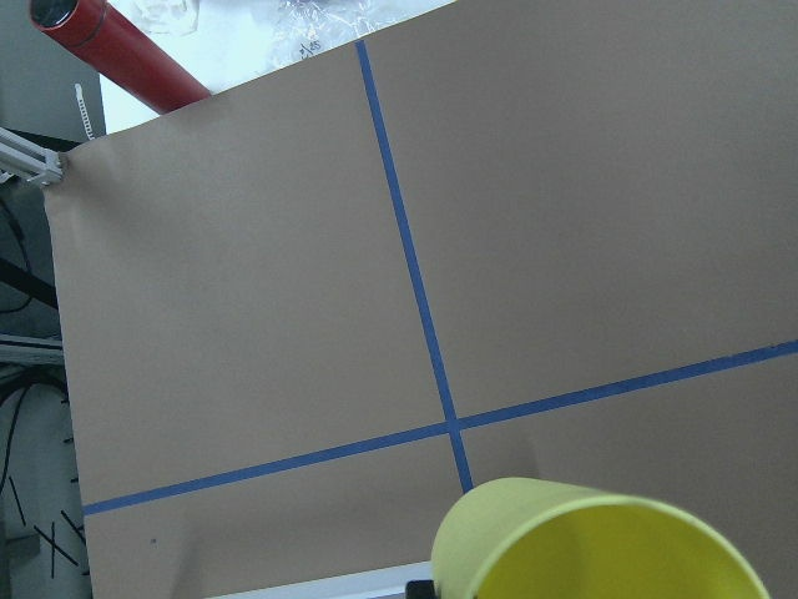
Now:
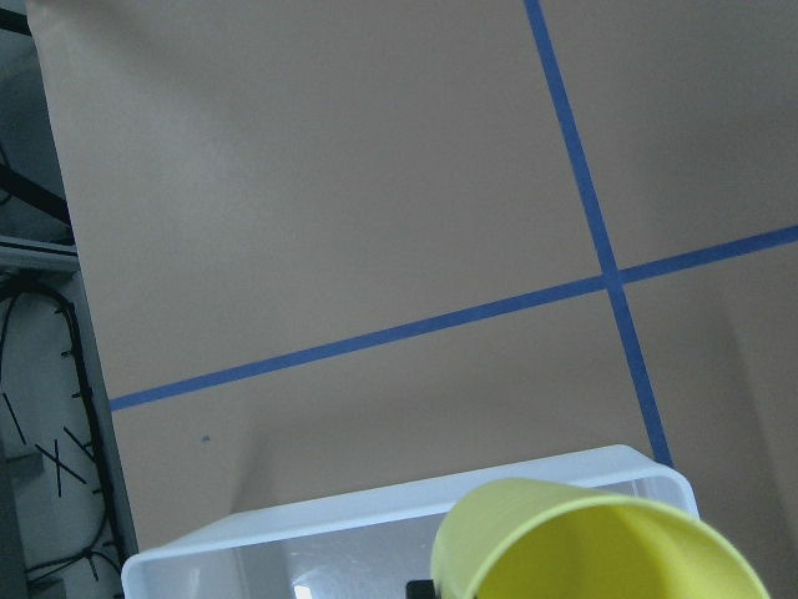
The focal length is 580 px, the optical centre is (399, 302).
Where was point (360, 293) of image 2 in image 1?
[274, 429]
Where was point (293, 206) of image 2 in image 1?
[229, 359]
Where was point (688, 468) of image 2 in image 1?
hidden
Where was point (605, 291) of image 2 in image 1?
[448, 434]
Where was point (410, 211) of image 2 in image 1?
[313, 367]
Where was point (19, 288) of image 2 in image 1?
[31, 380]
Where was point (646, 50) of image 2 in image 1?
[478, 258]
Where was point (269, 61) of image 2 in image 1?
[218, 251]
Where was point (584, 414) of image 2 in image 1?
[432, 530]
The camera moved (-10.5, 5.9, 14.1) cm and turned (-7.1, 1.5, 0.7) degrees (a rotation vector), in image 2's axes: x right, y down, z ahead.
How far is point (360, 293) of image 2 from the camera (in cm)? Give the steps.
In image 1: (274, 429)
Lens distortion: small
With the camera's turn undone = (274, 429) rotated by (7.1, -1.5, -0.7) degrees = (262, 357)
Parallax in x = 262 − 360 = -98 px
Pixels from centre = 262 − 399 = -137 px
Depth = (focal length × move right − pixels from centre × move ahead) / parallax = (580 × (-10.5) − (-137) × 14.1) / (-98) = (-6090 − (-1931.7)) / (-98) = -4158.3 / (-98) = 42.4 cm
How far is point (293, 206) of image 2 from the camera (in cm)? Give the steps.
In image 1: (229, 359)
Lens distortion: small
With the camera's turn undone = (229, 359) rotated by (7.1, -1.5, -0.7) degrees = (213, 289)
Parallax in y = 289 − 206 = 83 px
Pixels from centre = 289 − 302 = -13 px
Depth = (focal length × move down − pixels from centre × move ahead) / parallax = (580 × 5.9 − (-13) × 14.1) / 83 = (3422 − (-183.3)) / 83 = 3605.3 / 83 = 43.4 cm
